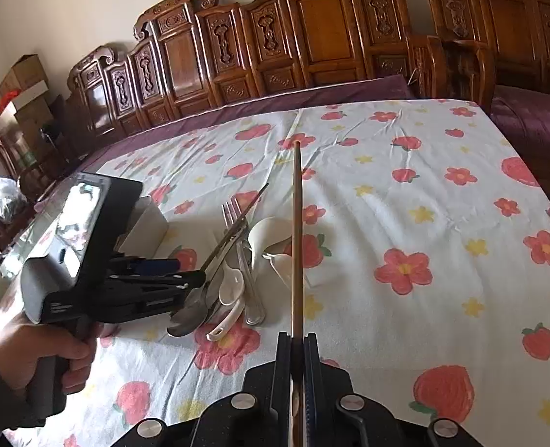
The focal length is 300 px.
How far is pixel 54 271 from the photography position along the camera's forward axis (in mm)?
170

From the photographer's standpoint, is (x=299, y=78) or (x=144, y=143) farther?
(x=144, y=143)

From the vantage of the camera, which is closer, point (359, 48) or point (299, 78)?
point (359, 48)

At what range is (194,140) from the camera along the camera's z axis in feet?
2.334

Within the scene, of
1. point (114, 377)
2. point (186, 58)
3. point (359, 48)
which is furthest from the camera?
point (186, 58)

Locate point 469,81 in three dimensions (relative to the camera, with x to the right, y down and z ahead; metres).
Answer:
(0.546, -0.444, 0.670)

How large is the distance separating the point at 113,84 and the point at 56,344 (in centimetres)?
183.2

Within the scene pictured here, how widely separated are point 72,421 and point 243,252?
11.50 inches

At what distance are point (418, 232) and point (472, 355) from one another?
0.476 feet

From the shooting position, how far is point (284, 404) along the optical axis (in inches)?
2.92

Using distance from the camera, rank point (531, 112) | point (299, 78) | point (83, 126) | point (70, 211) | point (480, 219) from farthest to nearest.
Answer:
point (83, 126)
point (299, 78)
point (531, 112)
point (480, 219)
point (70, 211)

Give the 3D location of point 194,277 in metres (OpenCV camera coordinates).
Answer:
(-0.083, 0.053, 0.293)

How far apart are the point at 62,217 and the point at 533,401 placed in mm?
403

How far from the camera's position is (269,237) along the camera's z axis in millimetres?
320

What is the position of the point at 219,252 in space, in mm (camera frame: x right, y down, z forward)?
(-66, 33, 353)

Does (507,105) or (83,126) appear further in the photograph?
(83,126)

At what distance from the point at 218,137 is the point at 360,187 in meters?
0.406

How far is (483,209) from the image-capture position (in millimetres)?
289

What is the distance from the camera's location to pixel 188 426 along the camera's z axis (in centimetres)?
6.9

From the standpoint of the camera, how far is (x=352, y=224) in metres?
0.327

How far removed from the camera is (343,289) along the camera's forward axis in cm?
26.6

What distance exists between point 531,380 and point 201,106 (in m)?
1.563

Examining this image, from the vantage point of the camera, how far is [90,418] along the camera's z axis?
8.82 inches
